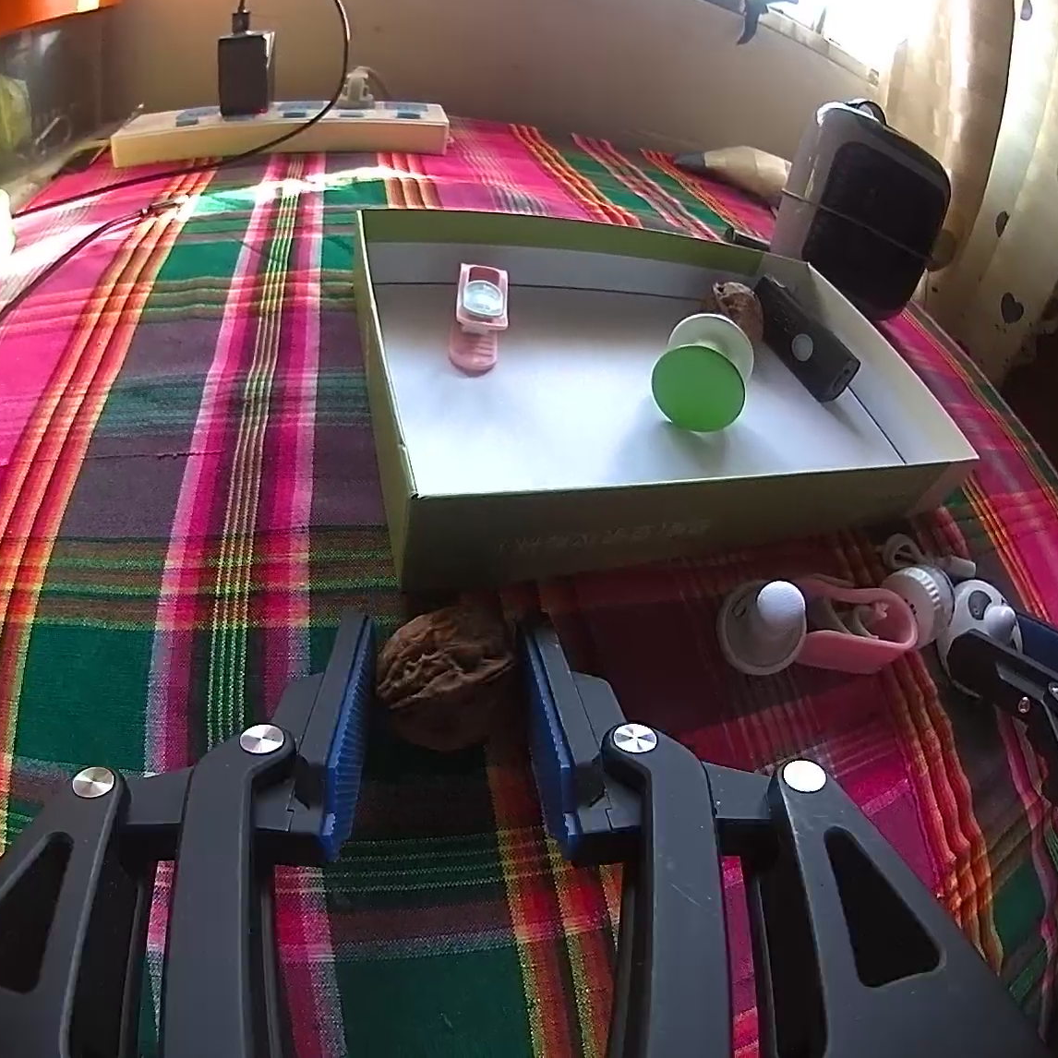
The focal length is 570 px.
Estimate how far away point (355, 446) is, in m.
0.17
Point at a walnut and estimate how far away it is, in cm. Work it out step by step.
Position in the image: (441, 672)
Endpoints: (377, 678), (510, 678)
Size in the image = 510 - 377 = 133 px
Real size ≈ 2.6 cm
Depth = focal length × real size / size in the image = 570 × 2.6 / 133 = 11.1 cm
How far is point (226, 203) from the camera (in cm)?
27.6
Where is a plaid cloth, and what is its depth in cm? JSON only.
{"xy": [98, 551], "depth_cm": 13.3}
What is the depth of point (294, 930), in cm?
8.4
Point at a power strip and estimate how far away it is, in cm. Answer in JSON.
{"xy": [390, 126], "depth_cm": 34.2}
